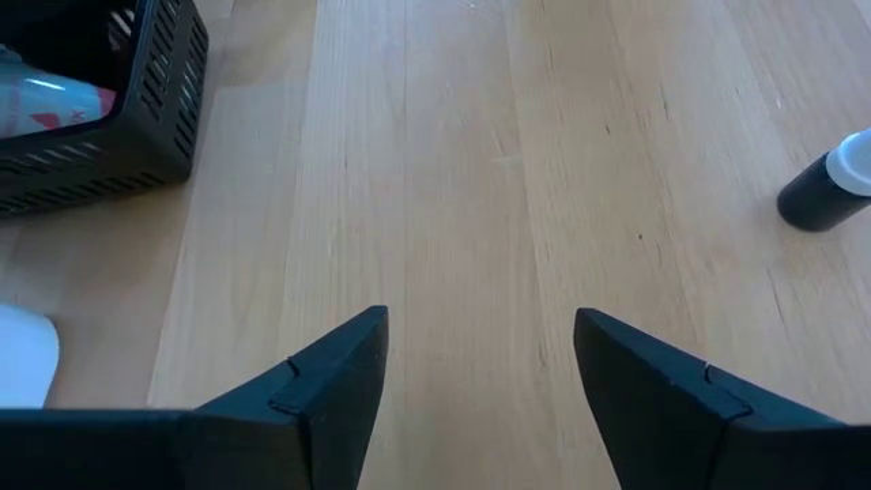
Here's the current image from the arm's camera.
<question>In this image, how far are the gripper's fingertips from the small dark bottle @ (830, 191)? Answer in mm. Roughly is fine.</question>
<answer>about 115mm</answer>
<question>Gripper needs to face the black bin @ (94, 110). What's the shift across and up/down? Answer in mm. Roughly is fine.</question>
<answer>left by 140mm / up by 48mm</answer>
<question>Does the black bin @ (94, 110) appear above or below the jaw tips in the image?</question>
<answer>above</answer>
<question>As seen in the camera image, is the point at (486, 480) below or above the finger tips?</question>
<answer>below</answer>
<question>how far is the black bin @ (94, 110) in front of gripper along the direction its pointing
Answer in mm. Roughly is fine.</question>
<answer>about 75mm</answer>
